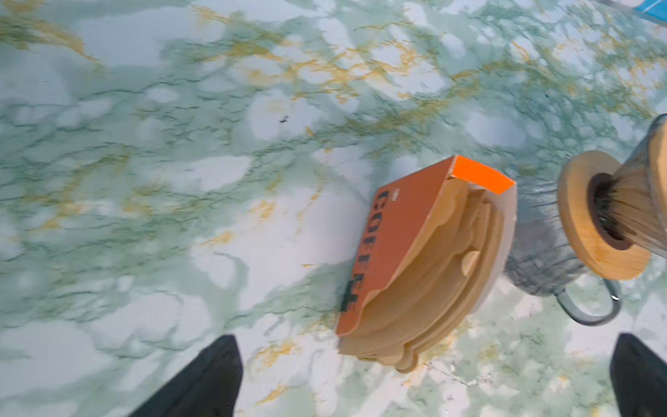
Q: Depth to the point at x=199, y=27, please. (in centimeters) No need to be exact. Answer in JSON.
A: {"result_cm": 33}
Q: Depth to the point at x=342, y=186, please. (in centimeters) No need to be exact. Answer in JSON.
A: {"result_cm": 33}
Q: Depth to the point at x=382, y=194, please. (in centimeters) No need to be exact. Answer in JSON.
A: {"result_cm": 32}
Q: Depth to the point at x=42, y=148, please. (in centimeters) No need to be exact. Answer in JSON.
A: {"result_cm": 29}
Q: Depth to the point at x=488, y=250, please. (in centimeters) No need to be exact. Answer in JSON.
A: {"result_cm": 25}
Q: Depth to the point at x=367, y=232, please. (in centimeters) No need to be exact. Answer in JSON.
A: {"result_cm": 32}
